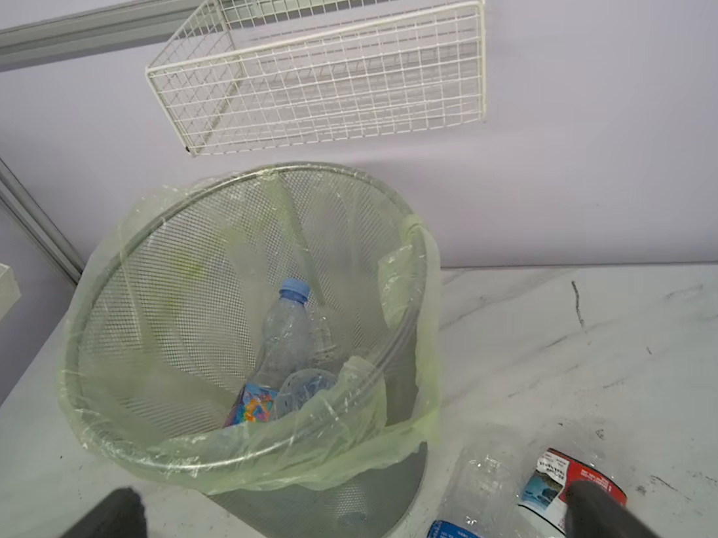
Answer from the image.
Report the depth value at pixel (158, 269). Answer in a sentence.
The camera's distance to pixel (158, 269) comes out to 0.396 m.

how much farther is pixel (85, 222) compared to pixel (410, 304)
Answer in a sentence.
Relative to the camera, pixel (85, 222) is deeper than pixel (410, 304) by 0.484 m.

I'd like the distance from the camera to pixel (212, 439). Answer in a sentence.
Pixel (212, 439) appears at a camera distance of 0.237 m.

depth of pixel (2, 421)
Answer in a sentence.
The estimated depth of pixel (2, 421) from the camera is 0.643 m.

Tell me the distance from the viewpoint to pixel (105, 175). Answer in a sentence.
Measured from the camera, pixel (105, 175) is 0.673 m away.

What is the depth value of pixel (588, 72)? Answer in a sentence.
The camera's distance to pixel (588, 72) comes out to 0.463 m.

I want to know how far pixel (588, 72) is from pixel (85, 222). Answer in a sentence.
The actual distance between pixel (588, 72) and pixel (85, 222) is close to 0.785 m.

